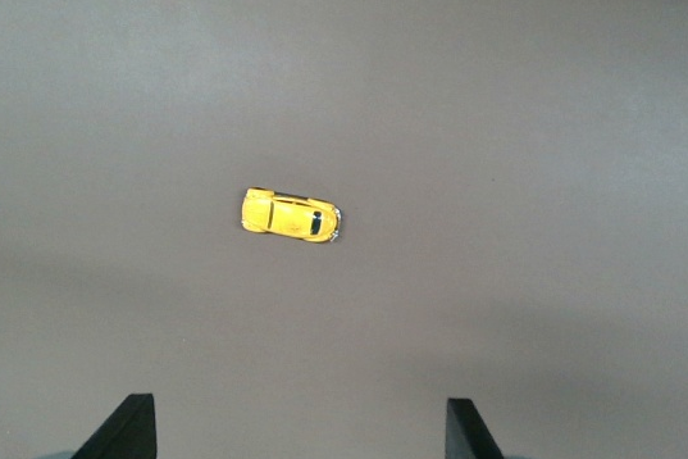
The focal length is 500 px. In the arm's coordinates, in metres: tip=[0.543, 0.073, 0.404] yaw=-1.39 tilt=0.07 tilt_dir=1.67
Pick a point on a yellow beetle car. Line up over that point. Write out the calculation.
Yellow beetle car: at (310, 219)
Going straight down, the gripper lands at: (348, 240)
Error right in the image ≈ -0.039 m
Error up in the image ≈ 0.027 m
Image right, in the arm's axes = (cos(yaw), sin(yaw)) = (cos(-1.39), sin(-1.39)) = (0.180, -0.984)
Image up, in the arm's axes = (-sin(yaw), cos(yaw)) = (0.984, 0.180)
Move = error right × image right + error up × image up = -0.039 × (0.180, -0.984) + 0.027 × (0.984, 0.180) = (0.020, 0.043) m
Target = tip + move = (0.543, 0.073) + (0.020, 0.043) = (0.563, 0.116) m
Length of the move = √(0.020² + 0.043²) = 0.047 m
Already lined up (within 0.02 m)? 0.047 ≥ 0.02, so no
